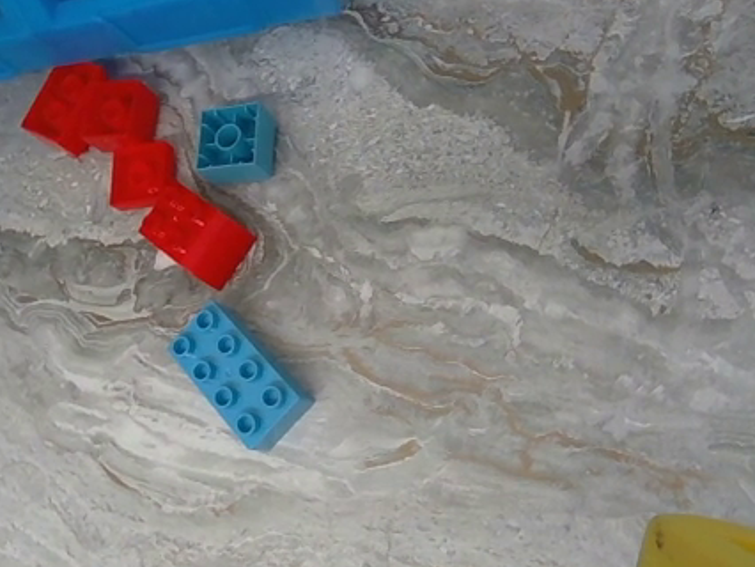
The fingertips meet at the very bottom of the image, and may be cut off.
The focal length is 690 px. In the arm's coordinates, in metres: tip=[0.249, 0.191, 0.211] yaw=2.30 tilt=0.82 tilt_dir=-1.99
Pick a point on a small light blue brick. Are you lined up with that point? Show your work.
Small light blue brick: pixel (236, 142)
Where the gripper would land if it went straight down: (505, 517)
Offset right in the picture ≈ -0.101 m
Offset up in the picture ≈ 0.169 m
Picture right, in the arm's axes = (cos(yaw), sin(yaw)) = (cos(2.30), sin(2.30)) = (-0.666, 0.746)
Picture up, in the arm's axes = (-sin(yaw), cos(yaw)) = (-0.746, -0.666)
Move = offset right × picture right + offset up × picture up = -0.101 × (-0.666, 0.746) + 0.169 × (-0.746, -0.666) = (-0.059, -0.188) m
Goal = tip + move = (0.249, 0.191) + (-0.059, -0.188) = (0.190, 0.003) m
Distance to move = √((-0.059)² + (-0.188)²) = 0.197 m
Lined up (within 0.02 m)? 0.197 ≥ 0.02, so no
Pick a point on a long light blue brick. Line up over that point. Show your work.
Long light blue brick: pixel (240, 378)
Where the gripper would land if it went straight down: (505, 517)
Offset right in the picture ≈ -0.101 m
Offset up in the picture ≈ 0.058 m
Picture right, in the arm's axes = (cos(yaw), sin(yaw)) = (cos(2.30), sin(2.30)) = (-0.666, 0.746)
Picture up, in the arm's axes = (-sin(yaw), cos(yaw)) = (-0.746, -0.666)
Move = offset right × picture right + offset up × picture up = -0.101 × (-0.666, 0.746) + 0.058 × (-0.746, -0.666) = (0.024, -0.114) m
Goal = tip + move = (0.249, 0.191) + (0.024, -0.114) = (0.273, 0.077) m
Distance to move = √(0.024² + (-0.114)²) = 0.116 m
Lined up before the move (within 0.02 m)? 0.116 ≥ 0.02, so no
